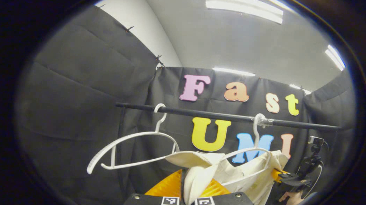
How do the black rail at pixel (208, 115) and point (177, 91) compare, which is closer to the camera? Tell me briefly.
The black rail at pixel (208, 115).
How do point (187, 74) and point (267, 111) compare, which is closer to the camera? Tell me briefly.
Point (267, 111).
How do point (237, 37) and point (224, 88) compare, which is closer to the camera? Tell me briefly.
Point (224, 88).
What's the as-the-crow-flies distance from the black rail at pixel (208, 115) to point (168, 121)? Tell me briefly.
Straight line: 740 mm.
